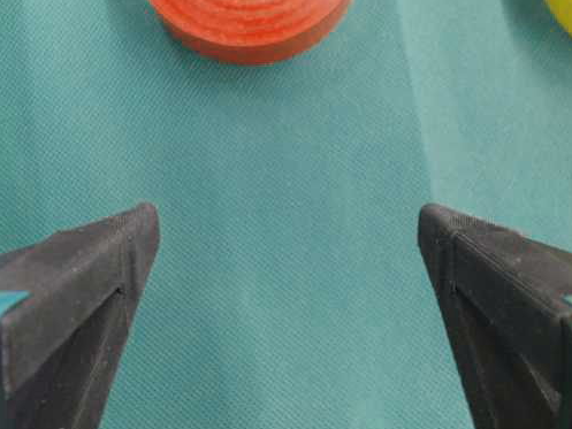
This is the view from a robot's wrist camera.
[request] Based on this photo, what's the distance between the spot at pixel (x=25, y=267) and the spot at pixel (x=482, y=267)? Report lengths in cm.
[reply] 7.5 cm
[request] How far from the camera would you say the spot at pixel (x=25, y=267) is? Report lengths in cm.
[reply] 11.7 cm
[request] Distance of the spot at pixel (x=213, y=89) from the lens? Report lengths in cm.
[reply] 23.9 cm
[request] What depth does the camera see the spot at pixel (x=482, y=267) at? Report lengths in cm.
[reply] 12.4 cm
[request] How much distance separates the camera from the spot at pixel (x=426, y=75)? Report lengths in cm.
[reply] 23.9 cm
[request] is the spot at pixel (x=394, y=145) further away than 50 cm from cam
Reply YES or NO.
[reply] NO
